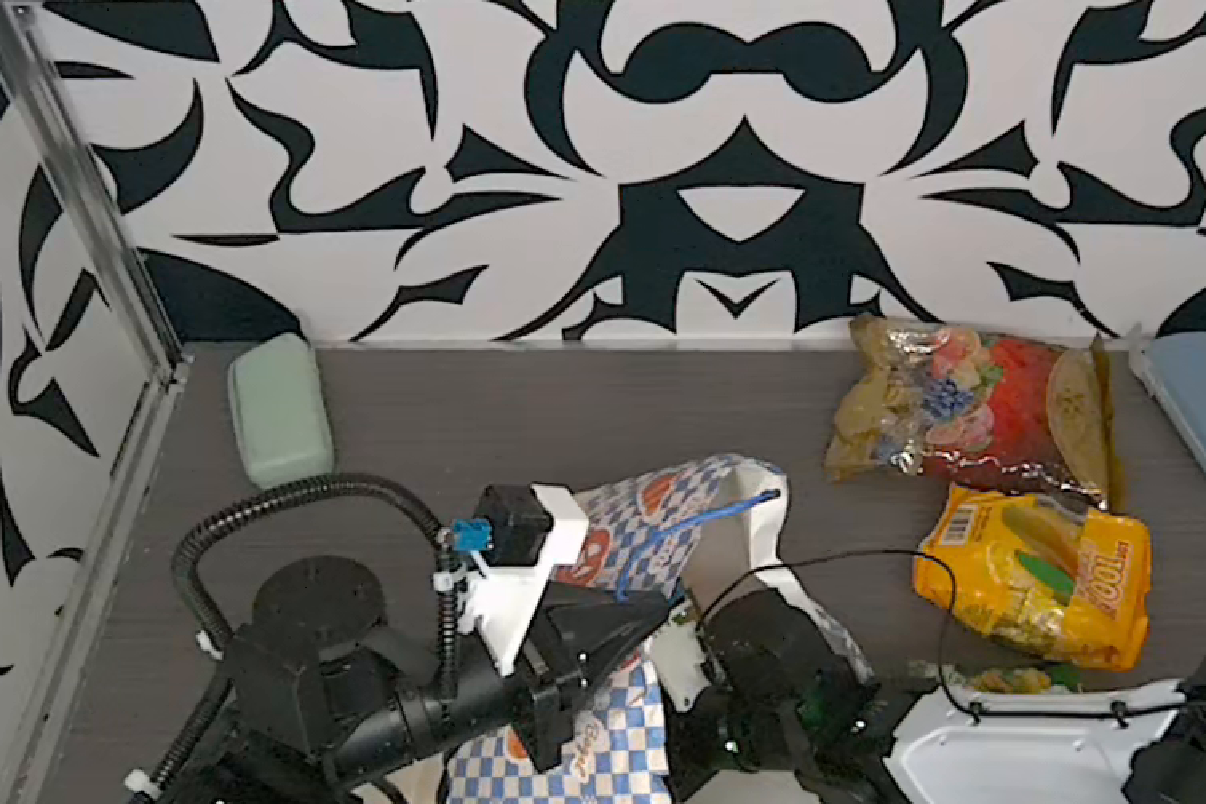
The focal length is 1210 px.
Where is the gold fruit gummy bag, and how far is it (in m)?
(962, 405), 1.111 m
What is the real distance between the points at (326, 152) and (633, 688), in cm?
68.4
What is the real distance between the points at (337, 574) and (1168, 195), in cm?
91.2
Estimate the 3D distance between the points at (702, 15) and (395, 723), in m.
0.673
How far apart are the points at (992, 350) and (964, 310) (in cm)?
11.1
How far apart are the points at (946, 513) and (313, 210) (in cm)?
65.4
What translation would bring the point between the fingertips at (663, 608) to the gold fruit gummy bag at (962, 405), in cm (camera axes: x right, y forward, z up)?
26.6, 43.7, 13.7
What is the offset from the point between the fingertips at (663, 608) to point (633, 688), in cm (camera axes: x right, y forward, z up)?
-1.7, -0.8, -4.3
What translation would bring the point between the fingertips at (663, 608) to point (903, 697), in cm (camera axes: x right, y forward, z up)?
14.0, 3.5, -5.6
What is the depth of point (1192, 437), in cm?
113.0
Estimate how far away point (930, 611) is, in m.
1.011
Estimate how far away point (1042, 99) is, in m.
1.081
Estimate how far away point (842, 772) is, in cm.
70.1
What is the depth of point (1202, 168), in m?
1.126
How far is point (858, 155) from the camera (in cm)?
111.6
